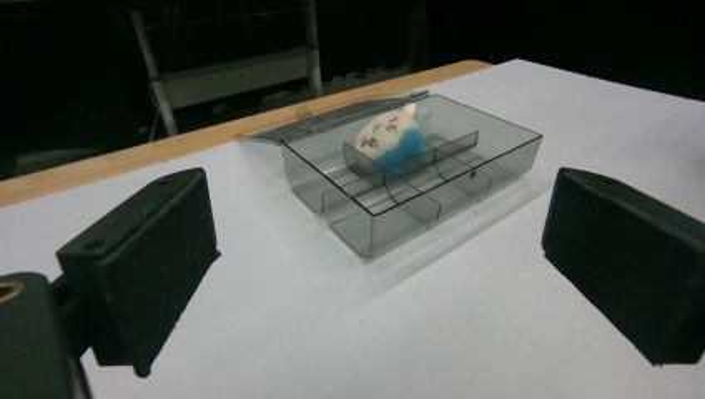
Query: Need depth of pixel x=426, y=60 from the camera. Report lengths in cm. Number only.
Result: 157.3
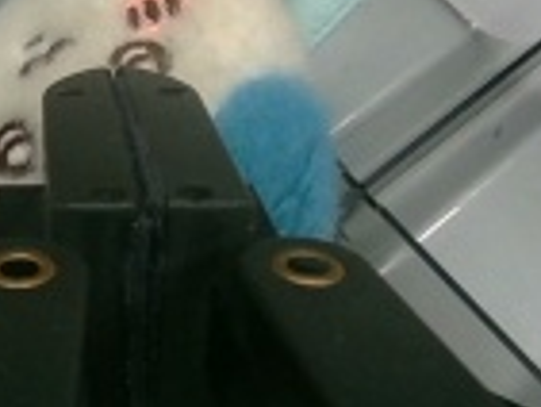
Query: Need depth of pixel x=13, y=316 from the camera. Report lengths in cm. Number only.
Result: 6.4
